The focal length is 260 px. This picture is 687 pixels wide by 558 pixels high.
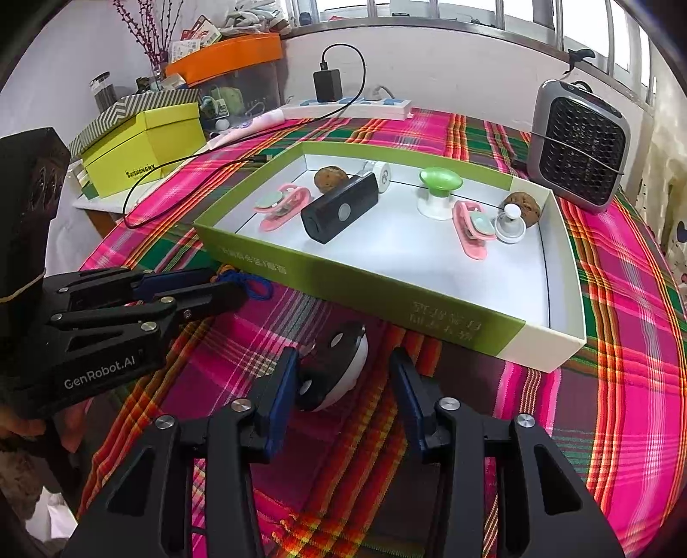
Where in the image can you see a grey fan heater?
[577,146]

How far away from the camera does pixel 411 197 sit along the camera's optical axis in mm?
210

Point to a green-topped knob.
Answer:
[439,189]

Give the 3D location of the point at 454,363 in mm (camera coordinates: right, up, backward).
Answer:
(56, -38, -120)

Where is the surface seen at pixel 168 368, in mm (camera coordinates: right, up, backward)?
(-108, -50, -134)

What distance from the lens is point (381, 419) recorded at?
0.109 m

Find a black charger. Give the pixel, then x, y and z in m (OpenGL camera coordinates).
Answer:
(328,86), at (-0.024, 0.367, -0.379)

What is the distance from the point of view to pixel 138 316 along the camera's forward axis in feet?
0.295

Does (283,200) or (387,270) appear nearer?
(387,270)

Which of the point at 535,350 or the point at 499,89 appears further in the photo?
the point at 499,89

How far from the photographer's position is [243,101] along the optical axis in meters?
0.451

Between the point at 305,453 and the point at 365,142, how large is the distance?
1.102 ft

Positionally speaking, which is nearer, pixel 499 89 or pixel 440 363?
pixel 440 363

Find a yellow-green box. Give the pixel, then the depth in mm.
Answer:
(146, 146), 297 mm

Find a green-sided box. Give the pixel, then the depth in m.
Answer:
(369,296), 0.128 m

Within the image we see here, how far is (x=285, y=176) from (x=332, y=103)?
0.285m

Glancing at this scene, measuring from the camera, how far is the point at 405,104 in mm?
363

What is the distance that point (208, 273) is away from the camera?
163 millimetres

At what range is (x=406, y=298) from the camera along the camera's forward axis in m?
0.114

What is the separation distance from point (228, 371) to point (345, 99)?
495mm

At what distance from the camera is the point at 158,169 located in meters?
0.335

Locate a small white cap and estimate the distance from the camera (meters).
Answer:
(509,223), 0.155 meters

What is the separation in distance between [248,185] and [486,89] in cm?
53.9
